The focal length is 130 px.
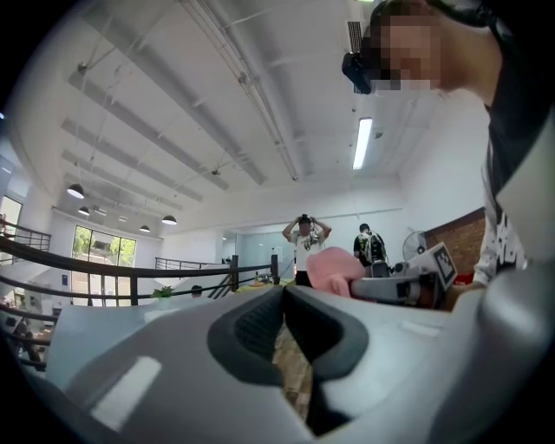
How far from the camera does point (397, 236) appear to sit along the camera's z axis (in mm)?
2711

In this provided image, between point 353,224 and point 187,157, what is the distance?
4.811 meters

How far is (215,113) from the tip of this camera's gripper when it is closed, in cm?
296.5

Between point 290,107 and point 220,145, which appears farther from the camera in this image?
point 220,145

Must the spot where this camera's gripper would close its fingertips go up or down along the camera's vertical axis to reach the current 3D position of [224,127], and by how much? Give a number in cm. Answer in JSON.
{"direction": "up", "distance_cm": 196.6}

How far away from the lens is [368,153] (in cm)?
261.4

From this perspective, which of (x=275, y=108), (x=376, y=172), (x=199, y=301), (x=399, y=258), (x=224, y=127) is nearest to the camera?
(x=199, y=301)

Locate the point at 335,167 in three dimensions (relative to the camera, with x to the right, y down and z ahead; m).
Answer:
(1.516, -1.477, 3.357)

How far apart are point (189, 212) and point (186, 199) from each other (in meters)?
0.620

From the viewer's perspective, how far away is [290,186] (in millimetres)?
3995

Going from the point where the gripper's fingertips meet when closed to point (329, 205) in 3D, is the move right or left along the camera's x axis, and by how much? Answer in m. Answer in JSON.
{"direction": "right", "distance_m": 1.312}

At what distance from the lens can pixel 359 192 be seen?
3.260 m

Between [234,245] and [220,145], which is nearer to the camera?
[220,145]

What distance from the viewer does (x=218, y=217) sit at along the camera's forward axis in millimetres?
4539

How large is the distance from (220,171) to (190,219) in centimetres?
281.9

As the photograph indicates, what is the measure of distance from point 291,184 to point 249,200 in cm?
152.0

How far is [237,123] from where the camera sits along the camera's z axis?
2.173 metres

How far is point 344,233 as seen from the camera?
10.344ft

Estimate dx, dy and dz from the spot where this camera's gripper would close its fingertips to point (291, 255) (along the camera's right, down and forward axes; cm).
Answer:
(45.0, 138.1, 517.5)

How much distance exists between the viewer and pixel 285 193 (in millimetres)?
3969

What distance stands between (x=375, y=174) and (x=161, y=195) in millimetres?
7496

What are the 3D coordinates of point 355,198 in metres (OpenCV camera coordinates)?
(2.044, -0.614, 3.255)

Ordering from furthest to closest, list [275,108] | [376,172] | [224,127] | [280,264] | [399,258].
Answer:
[280,264] > [376,172] > [399,258] > [224,127] > [275,108]

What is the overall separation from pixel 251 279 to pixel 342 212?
273.8 centimetres

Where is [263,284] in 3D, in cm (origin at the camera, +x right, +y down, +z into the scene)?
(-27.7, 100.4, 194.5)

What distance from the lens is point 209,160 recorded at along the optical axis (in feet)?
10.624

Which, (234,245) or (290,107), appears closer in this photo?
(290,107)
